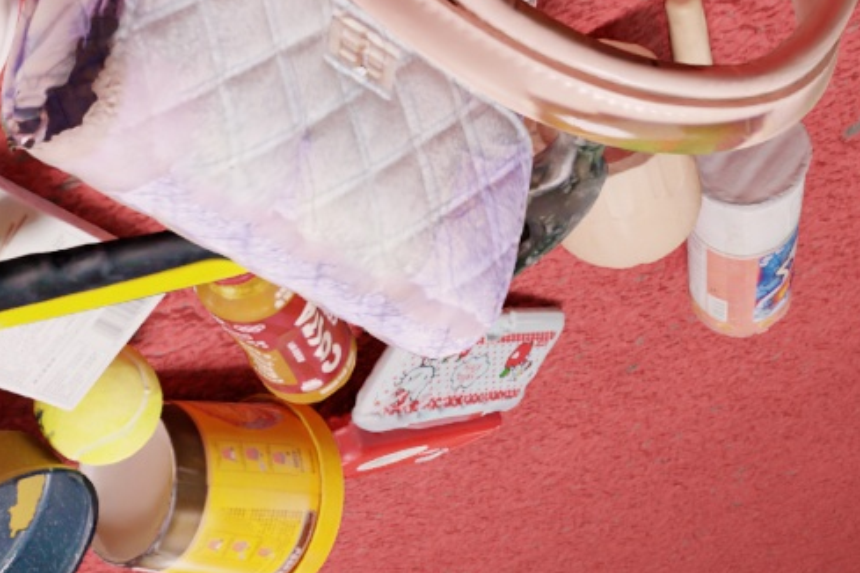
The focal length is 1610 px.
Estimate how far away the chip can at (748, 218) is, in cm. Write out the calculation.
Edge pixels: (767, 140), (743, 338)
Actual span across the line of sight ≈ 12.3 cm
Span in the image = sqrt((767 - 743)^2 + (338 - 140)^2) = 199 px
Distance = focal length * actual span / span in the image = 1610 * 12.3 / 199 = 99.5 cm
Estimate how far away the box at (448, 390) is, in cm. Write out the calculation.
Edge pixels: (333, 422), (550, 351)
Actual span across the line of sight ≈ 14.4 cm
Span in the image = sqrt((550 - 333)^2 + (422 - 351)^2) = 228 px
Distance = focal length * actual span / span in the image = 1610 * 14.4 / 228 = 101.7 cm
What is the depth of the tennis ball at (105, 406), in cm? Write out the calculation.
Edge pixels: (51, 448), (159, 379)
Actual span across the line of sight ≈ 6.5 cm
Span in the image = sqrt((159 - 51)^2 + (448 - 379)^2) = 128 px
Distance = focal length * actual span / span in the image = 1610 * 6.5 / 128 = 81.8 cm
